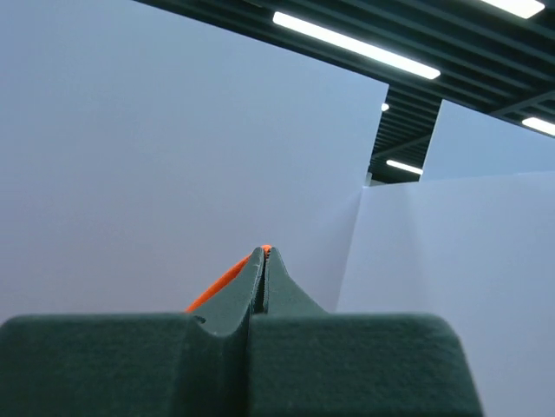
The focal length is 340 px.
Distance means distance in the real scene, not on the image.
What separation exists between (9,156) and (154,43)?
40.8 centimetres

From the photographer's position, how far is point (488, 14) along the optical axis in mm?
1769

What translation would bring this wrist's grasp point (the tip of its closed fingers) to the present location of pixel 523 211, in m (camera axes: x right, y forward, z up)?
(0.355, 0.333, 0.018)

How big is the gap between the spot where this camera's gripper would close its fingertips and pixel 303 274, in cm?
73.6

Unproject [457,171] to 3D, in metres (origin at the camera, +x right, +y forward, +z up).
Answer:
(0.463, 0.881, 0.101)

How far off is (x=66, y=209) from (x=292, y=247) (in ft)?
1.747

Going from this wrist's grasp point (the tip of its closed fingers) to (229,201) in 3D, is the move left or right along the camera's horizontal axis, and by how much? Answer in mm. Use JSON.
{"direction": "left", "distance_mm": 116}

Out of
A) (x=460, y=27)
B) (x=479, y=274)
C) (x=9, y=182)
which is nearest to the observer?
(x=479, y=274)

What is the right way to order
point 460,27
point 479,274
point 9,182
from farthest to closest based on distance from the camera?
point 460,27 → point 9,182 → point 479,274

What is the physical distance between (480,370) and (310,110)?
0.630 meters

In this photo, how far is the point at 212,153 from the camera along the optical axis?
2.652 feet

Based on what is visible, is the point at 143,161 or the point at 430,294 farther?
the point at 143,161

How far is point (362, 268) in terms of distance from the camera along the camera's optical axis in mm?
824

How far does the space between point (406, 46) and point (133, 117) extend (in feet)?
6.049

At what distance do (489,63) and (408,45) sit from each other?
53.0cm

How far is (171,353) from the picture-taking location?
3.3 centimetres

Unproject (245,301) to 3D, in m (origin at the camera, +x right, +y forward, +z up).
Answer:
(-0.009, 0.088, -0.024)

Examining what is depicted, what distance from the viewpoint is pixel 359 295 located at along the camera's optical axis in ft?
2.676

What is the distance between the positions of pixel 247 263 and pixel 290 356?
9.3 cm

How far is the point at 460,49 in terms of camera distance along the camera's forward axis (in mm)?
2005

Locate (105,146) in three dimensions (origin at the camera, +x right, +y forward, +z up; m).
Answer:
(-0.397, 0.769, 0.145)

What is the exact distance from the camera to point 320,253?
2.864ft

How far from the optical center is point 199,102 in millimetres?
795

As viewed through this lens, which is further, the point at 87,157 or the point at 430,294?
the point at 87,157

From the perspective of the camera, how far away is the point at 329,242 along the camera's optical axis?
875 mm

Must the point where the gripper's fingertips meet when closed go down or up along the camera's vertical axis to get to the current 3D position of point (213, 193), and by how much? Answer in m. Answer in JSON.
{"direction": "up", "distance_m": 0.060}
